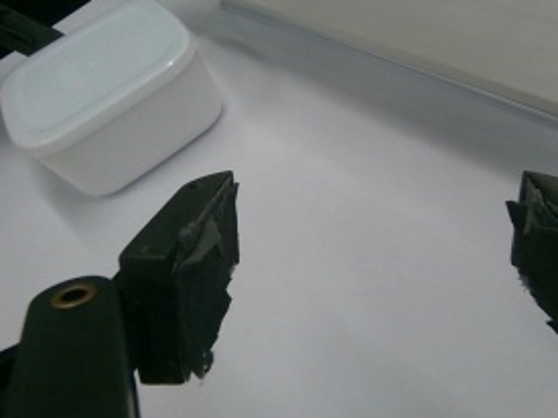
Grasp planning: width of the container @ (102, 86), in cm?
The container @ (102, 86): about 11.8 cm.

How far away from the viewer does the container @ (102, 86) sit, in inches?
I'd estimate 10.7 in.

